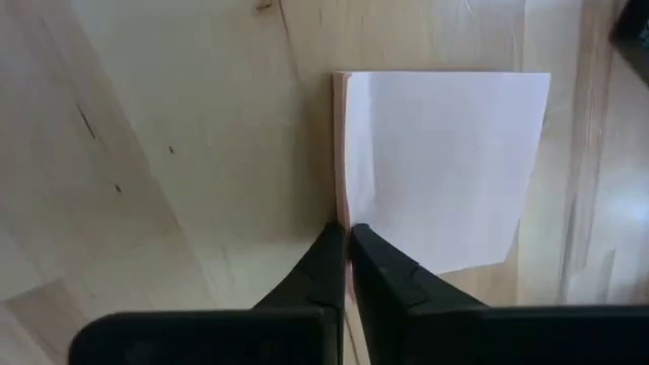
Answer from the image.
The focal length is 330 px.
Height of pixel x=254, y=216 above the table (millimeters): 0
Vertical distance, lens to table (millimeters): 90
